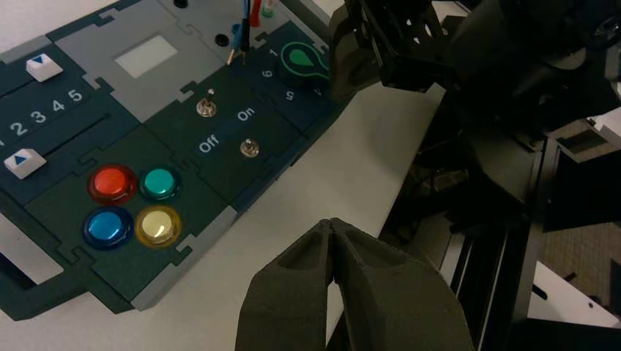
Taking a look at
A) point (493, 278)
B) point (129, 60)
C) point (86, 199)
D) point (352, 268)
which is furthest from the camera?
point (493, 278)

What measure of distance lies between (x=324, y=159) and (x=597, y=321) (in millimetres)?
602

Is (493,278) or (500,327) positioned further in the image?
(493,278)

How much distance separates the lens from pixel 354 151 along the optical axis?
427mm

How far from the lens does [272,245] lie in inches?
13.98

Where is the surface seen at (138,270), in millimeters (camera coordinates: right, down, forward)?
(-125, 68, 230)

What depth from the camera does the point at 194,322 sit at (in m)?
0.31

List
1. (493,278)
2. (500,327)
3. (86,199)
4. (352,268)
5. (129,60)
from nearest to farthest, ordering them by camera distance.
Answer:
(352,268), (86,199), (129,60), (500,327), (493,278)

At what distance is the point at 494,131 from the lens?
15.04 inches

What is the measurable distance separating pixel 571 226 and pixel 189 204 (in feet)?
1.53

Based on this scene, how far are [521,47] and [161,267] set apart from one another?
39.6cm

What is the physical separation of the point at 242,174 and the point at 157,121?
85 millimetres

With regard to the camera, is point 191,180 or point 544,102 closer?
point 191,180

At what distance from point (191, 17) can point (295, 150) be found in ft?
0.56

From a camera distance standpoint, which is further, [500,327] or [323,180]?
[323,180]

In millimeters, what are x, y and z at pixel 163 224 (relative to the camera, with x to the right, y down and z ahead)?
(-110, 35, 238)

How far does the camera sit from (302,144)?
30.9 cm

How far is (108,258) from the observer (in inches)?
8.88

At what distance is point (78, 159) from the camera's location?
240mm

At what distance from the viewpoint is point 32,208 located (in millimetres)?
220

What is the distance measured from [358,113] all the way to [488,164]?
0.18m

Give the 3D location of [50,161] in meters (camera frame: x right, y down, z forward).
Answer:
(-0.192, -0.011, 0.233)

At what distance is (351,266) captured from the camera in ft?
0.33
